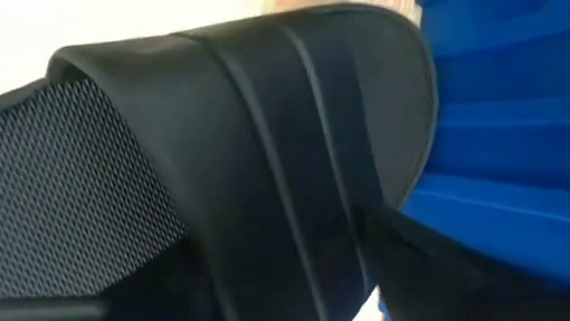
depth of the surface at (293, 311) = 4 in
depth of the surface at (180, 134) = 3 in
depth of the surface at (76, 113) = 3 in
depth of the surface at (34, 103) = 3 in
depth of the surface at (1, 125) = 3 in
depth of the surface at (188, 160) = 3 in
